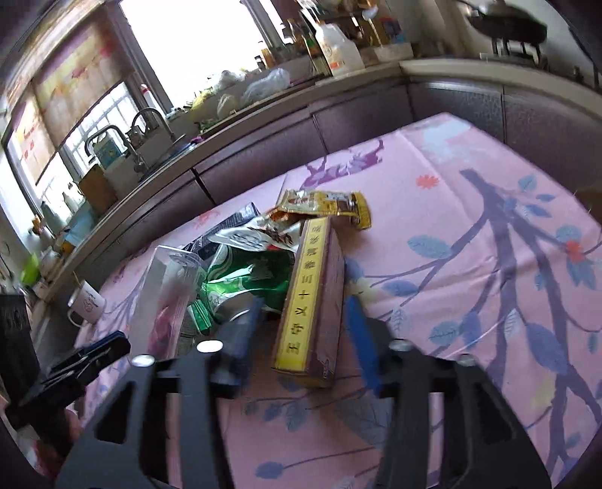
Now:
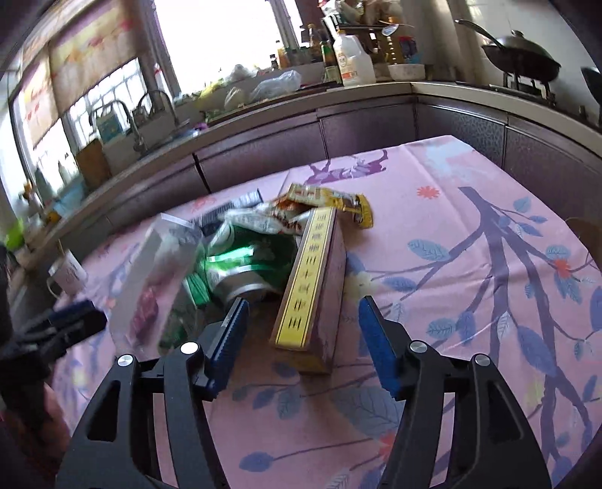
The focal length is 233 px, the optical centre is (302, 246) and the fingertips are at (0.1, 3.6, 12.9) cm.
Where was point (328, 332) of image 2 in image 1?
[329, 345]
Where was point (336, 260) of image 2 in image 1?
[334, 269]
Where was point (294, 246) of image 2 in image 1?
[291, 261]
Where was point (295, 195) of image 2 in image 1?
[288, 204]
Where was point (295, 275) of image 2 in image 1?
[292, 290]
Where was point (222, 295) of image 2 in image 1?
[223, 318]
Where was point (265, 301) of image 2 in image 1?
[266, 320]
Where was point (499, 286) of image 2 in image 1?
[506, 280]
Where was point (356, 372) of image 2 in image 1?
[358, 383]
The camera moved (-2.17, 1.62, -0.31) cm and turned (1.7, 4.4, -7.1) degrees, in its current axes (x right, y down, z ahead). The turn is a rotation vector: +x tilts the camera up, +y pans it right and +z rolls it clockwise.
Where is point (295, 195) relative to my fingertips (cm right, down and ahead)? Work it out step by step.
Same point in image 1: (288, 204)
Lens distortion: small
Without the rotation = (288, 204) rotated by (-1.7, -4.4, 7.1) degrees = (275, 208)
Disparity in x = 275 - 295 = -20 px
Pixels from centre = 275 - 302 = -27 px
Depth = (focal length × move right - pixels from centre × move ahead) / disparity = (233 × (-2.17) - (-27) × (-0.31)) / (-20) = (-505.61 - 8.37) / (-20) = -513.98 / (-20) = 25.7 cm
Right of the camera = (x - centre x) × depth / focal length = (295 - 302) × 25.7 / 233 = -0.8 cm
Down from the camera = (y - centre y) × depth / focal length = (195 - 246) × 25.7 / 233 = -5.6 cm
From the fingertips = (right, down, depth) - fingertips = (-0.8, -5.6, 25.7) - (0.1, 3.6, 12.9) = (-0.9, -9.2, 12.8) cm
If I closed now, would that point be between the fingertips? no
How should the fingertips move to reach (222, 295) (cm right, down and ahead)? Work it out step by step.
Same point in image 1: (223, 318)
Lens distortion: too large to triangulate
Estimated depth ≈ 16.0 cm
Right of the camera ≈ -5.9 cm
Down from the camera ≈ 3.5 cm
From the fingertips = (right, down, depth) - fingertips = (-5.9, 3.5, 16.0) - (0.1, 3.6, 12.9) = (-6.0, -0.1, 3.1) cm
If I closed now, would that point be between the fingertips? no
